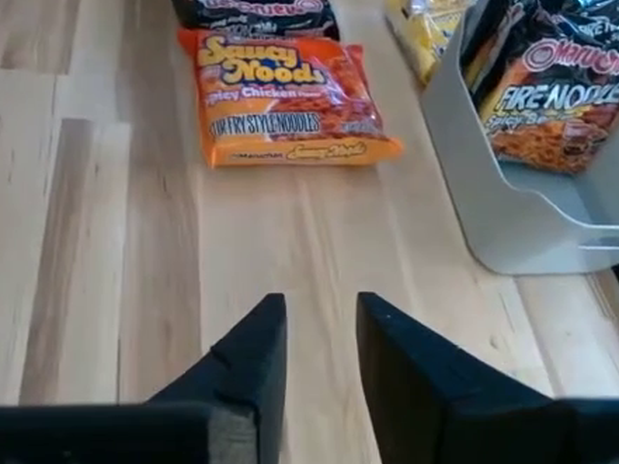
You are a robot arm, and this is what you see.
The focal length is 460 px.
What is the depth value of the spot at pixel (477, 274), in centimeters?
Roughly 32.9 cm.

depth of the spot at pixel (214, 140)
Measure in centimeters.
About 27.9 cm from the camera.

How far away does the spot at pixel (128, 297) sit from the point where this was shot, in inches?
Roughly 9.8 in.

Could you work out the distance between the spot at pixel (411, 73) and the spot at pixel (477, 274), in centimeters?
I get 19.7 cm.

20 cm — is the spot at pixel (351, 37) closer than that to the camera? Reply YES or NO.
NO

